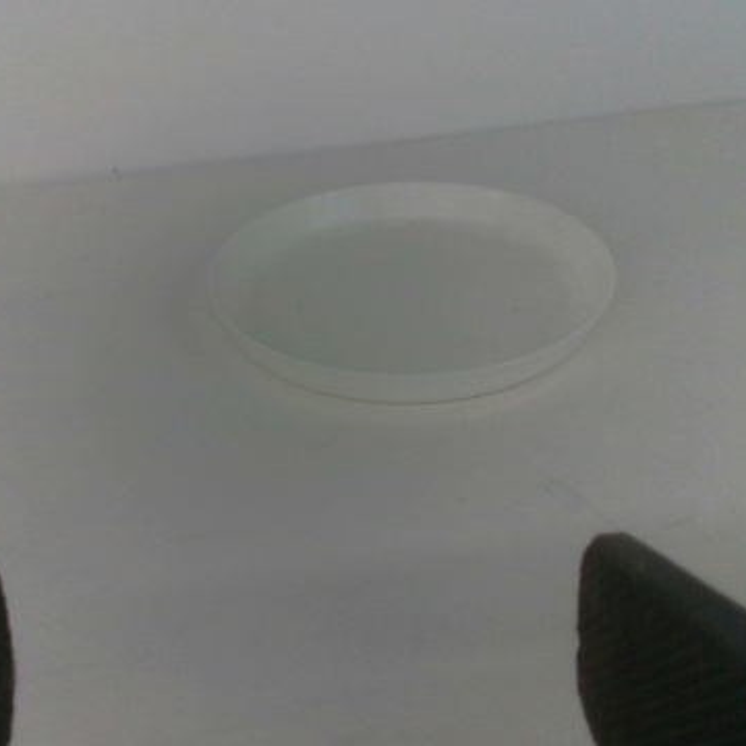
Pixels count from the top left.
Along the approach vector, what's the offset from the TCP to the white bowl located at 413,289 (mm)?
336 millimetres

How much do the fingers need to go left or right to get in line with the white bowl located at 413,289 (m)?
Right by 0.065 metres

